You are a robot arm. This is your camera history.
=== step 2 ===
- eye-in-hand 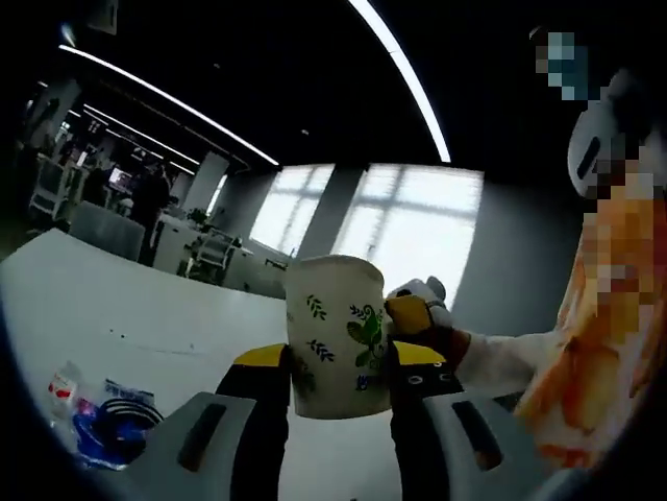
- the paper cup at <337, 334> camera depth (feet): 0.3
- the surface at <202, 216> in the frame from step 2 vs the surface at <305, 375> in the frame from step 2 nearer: surface at <305, 375> in the frame from step 2
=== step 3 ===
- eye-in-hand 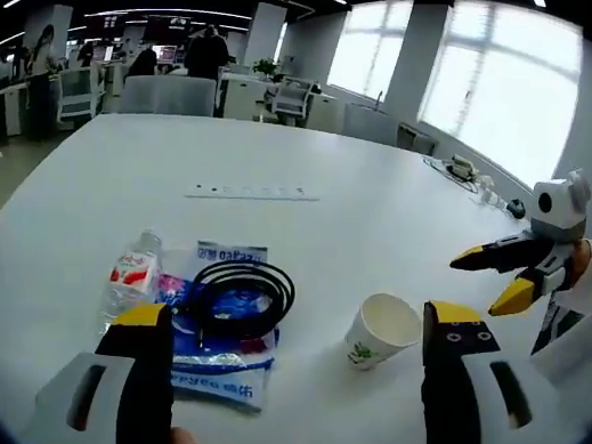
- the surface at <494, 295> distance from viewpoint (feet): 1.3
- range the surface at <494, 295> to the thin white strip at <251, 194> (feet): 2.0
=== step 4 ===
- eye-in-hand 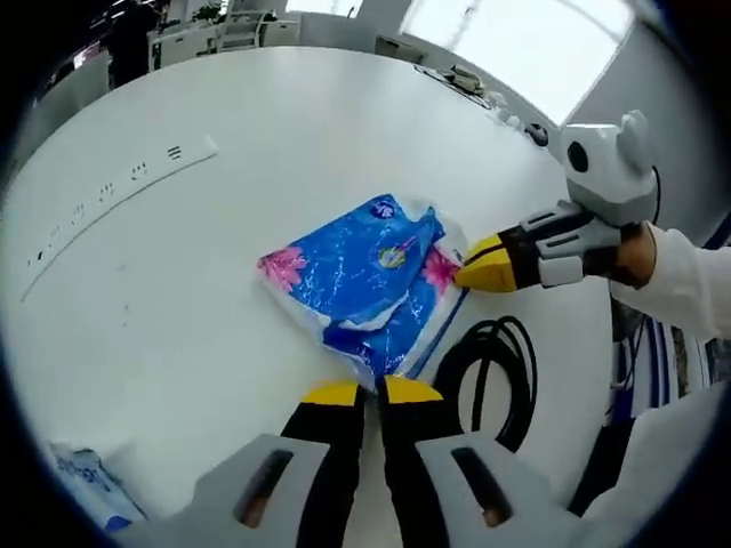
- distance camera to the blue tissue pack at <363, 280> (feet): 0.5
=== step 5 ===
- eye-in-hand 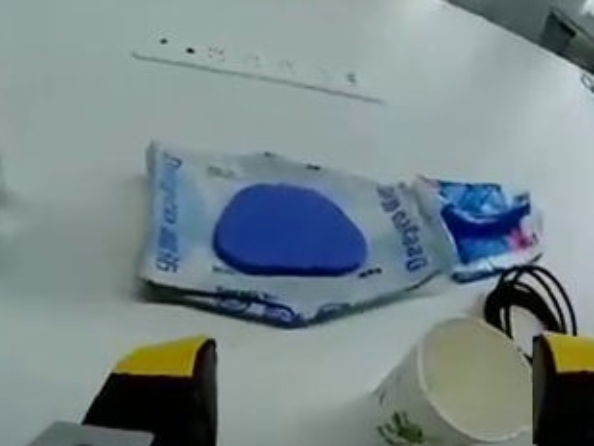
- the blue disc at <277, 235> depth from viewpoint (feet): 0.9
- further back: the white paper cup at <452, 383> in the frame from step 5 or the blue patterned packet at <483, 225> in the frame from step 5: blue patterned packet
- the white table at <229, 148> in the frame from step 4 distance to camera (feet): 0.6
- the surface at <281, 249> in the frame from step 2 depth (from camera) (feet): 12.3
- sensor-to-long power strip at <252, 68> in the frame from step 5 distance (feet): 1.4
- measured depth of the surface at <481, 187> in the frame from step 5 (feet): 1.3
